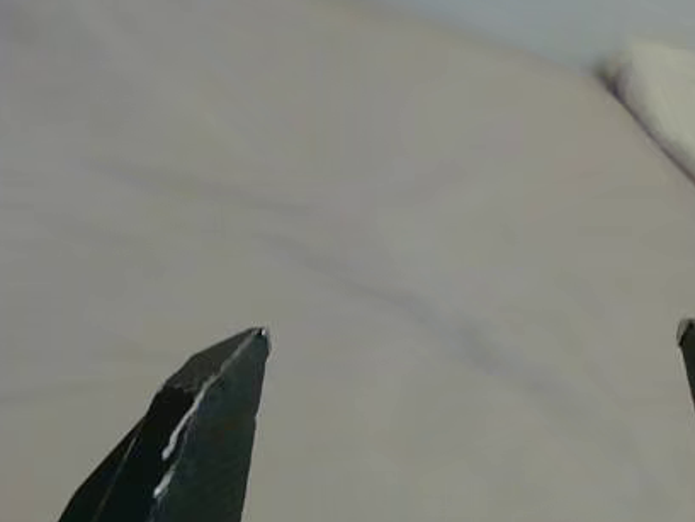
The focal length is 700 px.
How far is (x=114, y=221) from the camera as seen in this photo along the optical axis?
0.383 meters

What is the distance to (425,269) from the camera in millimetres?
450

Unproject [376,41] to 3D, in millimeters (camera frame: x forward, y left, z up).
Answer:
(797, -34, 255)

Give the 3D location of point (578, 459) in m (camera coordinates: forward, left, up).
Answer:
(0.350, -0.119, -0.103)

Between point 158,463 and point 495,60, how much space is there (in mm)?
883

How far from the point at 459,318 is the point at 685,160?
541 millimetres

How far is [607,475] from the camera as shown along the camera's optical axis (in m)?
0.348

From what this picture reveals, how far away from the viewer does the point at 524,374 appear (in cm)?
39.6

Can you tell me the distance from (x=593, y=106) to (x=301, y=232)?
0.602 m

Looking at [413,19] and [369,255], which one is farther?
[413,19]

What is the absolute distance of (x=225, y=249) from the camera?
1.299 ft

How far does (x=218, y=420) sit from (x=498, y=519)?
0.245m

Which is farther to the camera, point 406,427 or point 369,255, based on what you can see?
point 369,255

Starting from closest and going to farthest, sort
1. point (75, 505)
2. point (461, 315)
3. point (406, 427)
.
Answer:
point (75, 505), point (406, 427), point (461, 315)

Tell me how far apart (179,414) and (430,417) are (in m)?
0.268

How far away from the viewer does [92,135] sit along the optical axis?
440 mm

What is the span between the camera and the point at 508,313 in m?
0.445

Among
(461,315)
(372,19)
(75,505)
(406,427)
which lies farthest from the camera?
(372,19)

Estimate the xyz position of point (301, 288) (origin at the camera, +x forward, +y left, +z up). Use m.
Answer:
(0.392, 0.025, -0.015)

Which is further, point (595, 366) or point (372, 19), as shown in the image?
point (372, 19)

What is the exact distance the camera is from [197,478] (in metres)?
0.084

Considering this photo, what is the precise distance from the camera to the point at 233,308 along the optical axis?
0.360 metres

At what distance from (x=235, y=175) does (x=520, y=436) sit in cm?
24.3
